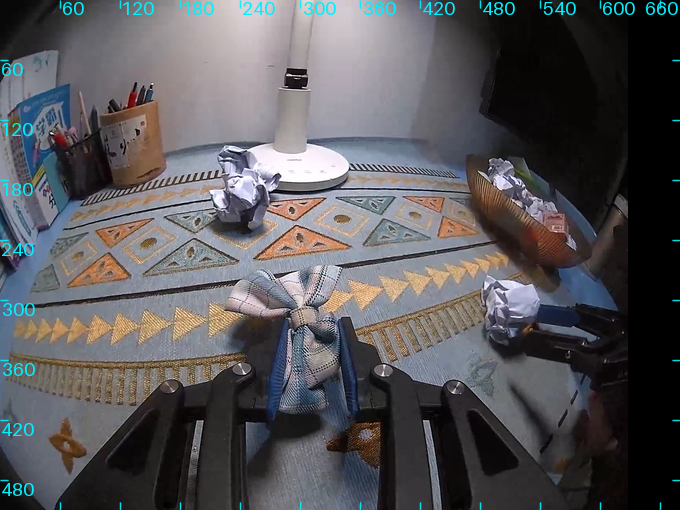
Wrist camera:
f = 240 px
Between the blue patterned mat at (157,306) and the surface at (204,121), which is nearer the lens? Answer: blue patterned mat at (157,306)
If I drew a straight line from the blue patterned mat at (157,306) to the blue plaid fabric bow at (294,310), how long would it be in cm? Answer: 11.2
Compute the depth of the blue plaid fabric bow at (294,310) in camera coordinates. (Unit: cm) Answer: 11.9
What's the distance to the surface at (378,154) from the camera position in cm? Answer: 42.5
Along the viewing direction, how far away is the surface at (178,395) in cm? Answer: 6.1
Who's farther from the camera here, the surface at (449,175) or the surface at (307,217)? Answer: surface at (449,175)
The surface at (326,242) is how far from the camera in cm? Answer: 22.2
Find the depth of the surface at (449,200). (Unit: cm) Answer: 32.9
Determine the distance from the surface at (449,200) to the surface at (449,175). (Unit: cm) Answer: 14.0
